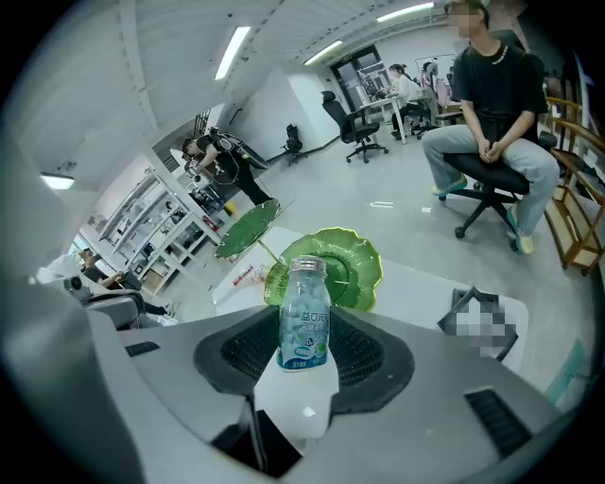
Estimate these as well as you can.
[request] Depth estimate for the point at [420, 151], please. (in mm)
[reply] 1422 mm
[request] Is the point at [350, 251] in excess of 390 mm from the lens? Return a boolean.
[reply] False
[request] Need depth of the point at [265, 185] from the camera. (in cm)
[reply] 351.5 cm
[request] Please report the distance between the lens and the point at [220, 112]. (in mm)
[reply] 3187 mm
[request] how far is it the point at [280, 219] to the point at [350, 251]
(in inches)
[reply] 64.2 in
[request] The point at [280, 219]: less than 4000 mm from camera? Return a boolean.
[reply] True
